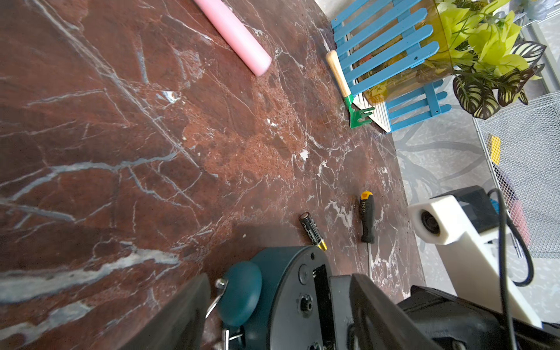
measured fingertip distance to the screwdriver at 366,201 = 30.4 centimeters
